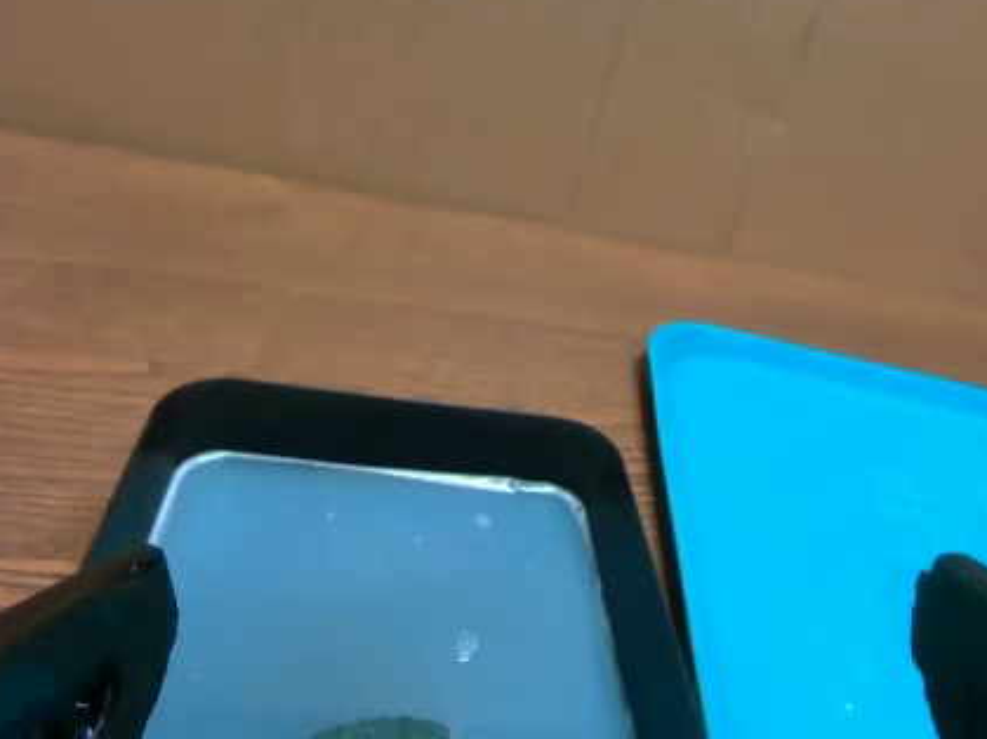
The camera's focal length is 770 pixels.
(1) Are my fingertips within 18 inches of the tray located at (389, 535)? Return a boolean.
Solution: true
